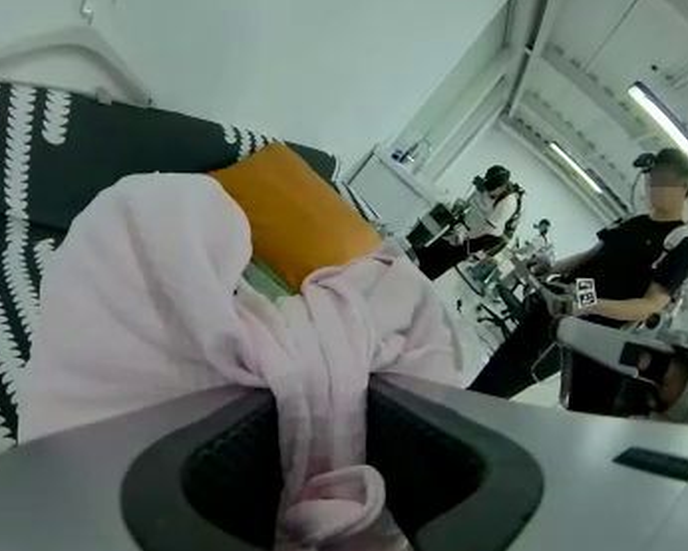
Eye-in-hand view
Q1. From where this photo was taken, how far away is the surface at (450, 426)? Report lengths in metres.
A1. 0.079

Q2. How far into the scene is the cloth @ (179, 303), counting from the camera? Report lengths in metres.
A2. 0.105

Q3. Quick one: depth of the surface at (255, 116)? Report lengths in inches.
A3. 29.4

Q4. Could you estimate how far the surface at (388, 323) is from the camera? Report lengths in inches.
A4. 5.0

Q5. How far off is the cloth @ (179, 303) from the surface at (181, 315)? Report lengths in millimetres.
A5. 5

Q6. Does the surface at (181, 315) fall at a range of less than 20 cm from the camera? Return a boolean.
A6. True

